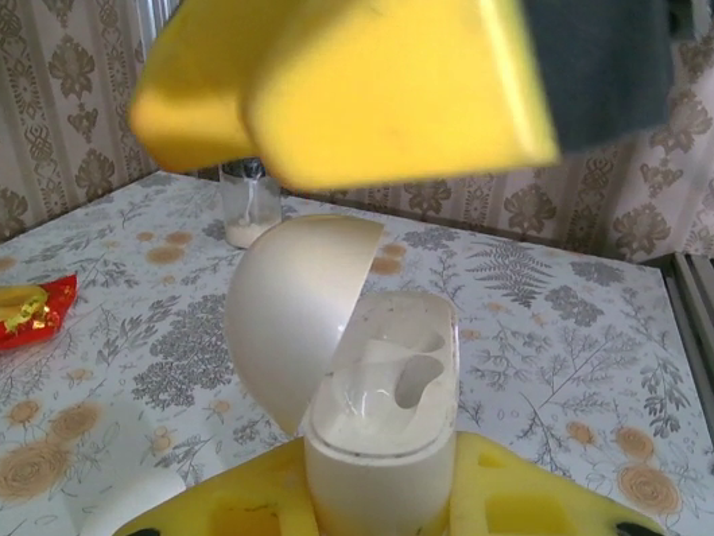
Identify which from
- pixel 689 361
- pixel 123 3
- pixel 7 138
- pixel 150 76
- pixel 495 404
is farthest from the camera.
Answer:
pixel 123 3

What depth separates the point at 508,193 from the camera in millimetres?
689

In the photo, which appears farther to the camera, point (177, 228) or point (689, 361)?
point (177, 228)

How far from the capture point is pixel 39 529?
0.300 m

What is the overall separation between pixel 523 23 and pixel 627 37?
2.3cm

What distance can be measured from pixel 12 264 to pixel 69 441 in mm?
279

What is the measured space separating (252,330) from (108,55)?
74.5cm

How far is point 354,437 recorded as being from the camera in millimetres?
65

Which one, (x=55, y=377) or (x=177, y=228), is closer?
(x=55, y=377)

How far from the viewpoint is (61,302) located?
0.469 metres

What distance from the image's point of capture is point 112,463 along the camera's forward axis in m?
0.341

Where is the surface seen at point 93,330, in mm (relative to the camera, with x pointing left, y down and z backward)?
(227, 54, -459)

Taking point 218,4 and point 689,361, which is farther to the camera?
point 689,361

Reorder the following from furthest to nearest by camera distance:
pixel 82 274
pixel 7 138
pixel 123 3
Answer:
pixel 123 3 → pixel 7 138 → pixel 82 274

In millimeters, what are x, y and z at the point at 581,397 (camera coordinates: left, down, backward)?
(-180, 104, -411)

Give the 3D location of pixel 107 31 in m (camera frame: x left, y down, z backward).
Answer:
(0.318, -0.301, -0.681)

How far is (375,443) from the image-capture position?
63 mm

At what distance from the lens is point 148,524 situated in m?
0.063

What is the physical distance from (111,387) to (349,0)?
40.5 cm

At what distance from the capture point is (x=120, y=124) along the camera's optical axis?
2.414 ft

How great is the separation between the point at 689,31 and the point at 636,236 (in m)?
0.623

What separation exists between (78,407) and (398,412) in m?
0.383

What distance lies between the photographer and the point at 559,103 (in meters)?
0.068
